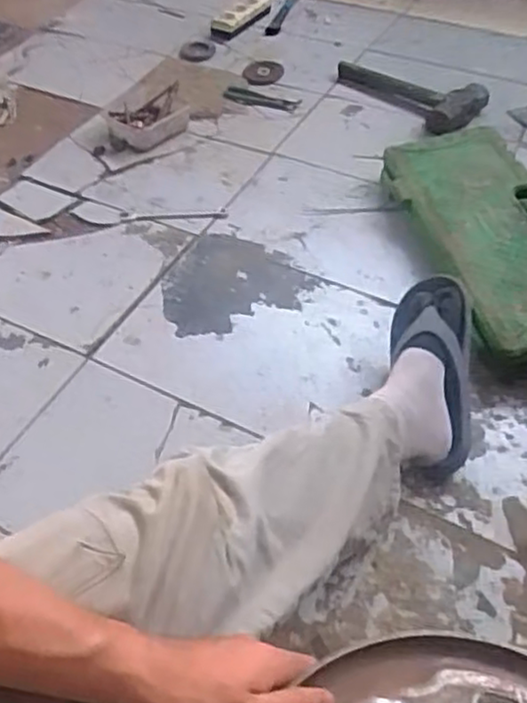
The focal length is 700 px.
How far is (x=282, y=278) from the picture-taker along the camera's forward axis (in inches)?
43.62

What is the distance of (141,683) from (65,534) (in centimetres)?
10.7

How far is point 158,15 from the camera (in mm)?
1658

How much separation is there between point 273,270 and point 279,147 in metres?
0.333

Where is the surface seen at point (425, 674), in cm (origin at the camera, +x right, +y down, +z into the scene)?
(10.3, 20.6, 48.2)

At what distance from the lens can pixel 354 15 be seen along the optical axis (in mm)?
1683

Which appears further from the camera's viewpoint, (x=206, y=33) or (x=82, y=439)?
(x=206, y=33)

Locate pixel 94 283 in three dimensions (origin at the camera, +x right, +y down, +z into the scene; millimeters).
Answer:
(-268, -109, 1097)

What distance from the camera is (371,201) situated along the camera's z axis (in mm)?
1225

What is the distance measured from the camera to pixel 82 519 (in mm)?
484

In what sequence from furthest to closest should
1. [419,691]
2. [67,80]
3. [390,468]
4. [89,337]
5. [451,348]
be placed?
[67,80] > [89,337] > [451,348] > [390,468] > [419,691]

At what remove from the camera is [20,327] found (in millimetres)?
1029

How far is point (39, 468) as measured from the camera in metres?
0.877

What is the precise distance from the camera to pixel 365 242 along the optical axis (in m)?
1.151

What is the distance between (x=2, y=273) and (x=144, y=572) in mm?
762

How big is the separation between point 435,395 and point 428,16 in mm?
1213

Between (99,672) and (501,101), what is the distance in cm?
131.4

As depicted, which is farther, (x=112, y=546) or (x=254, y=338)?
(x=254, y=338)

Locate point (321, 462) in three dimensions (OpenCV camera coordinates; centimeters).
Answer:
(5.4, 10.3, 68.2)

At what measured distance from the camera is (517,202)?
3.540ft

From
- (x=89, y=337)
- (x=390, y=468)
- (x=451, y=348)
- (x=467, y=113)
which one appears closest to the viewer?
(x=390, y=468)

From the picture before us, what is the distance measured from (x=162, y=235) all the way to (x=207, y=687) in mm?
831

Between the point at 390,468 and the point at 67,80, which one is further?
the point at 67,80
